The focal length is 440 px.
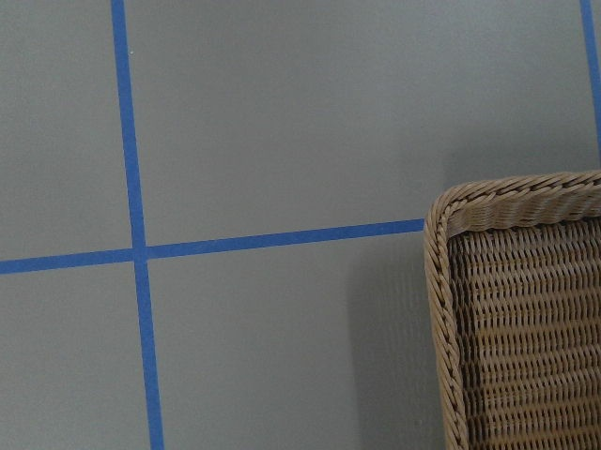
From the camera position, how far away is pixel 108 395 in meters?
0.340

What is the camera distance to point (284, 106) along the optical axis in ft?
1.191

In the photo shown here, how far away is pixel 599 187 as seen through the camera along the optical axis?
313 millimetres

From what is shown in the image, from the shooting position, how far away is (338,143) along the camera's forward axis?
0.366 m

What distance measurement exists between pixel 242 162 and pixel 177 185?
0.184 feet

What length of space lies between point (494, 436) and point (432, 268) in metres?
0.162

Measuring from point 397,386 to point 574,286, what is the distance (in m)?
0.168

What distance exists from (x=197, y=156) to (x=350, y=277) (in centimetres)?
16.1

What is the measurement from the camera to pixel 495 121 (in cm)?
37.9

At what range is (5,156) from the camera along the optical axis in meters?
0.342

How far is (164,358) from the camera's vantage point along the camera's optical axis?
34.5 cm

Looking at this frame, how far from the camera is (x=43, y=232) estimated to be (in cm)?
34.2

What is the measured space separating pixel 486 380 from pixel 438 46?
283 mm

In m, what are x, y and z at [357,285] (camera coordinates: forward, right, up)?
(0.361, 0.047, -0.049)

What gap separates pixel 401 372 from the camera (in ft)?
1.182

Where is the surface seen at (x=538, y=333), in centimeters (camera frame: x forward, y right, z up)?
(35.7, 19.5, -8.7)

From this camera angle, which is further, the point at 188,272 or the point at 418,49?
the point at 418,49

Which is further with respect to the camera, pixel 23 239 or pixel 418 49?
pixel 418 49

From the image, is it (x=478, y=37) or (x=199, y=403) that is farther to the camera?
(x=478, y=37)

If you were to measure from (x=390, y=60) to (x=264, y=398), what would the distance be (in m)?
0.301

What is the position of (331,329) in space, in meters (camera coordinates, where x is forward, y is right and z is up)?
(0.357, 0.026, -0.084)
